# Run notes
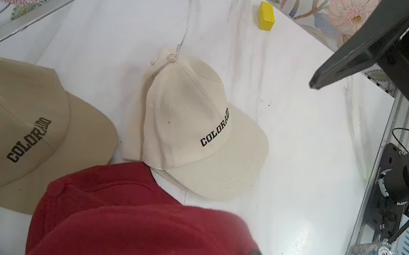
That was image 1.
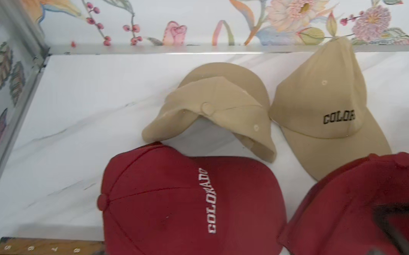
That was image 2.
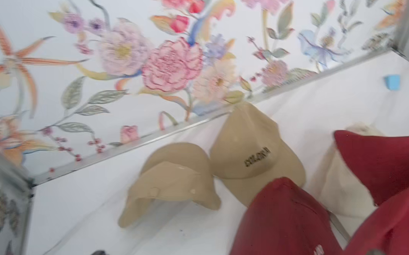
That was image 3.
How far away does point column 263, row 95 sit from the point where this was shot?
76.8 cm
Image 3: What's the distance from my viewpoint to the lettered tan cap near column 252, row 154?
54.5 cm
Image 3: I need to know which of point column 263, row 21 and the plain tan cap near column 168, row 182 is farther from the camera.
point column 263, row 21
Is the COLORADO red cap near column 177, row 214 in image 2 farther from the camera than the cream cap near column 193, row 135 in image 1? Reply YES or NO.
NO
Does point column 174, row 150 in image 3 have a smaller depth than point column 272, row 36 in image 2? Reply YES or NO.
NO
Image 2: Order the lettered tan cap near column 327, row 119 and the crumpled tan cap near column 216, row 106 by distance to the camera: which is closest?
the crumpled tan cap
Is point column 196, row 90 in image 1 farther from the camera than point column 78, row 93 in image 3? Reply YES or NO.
NO
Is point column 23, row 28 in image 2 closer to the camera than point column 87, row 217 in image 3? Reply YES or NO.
YES
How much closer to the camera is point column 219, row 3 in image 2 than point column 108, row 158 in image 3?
20.2 cm
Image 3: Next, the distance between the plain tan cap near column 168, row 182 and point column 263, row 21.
44.2 cm
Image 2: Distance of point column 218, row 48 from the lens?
56.2 cm
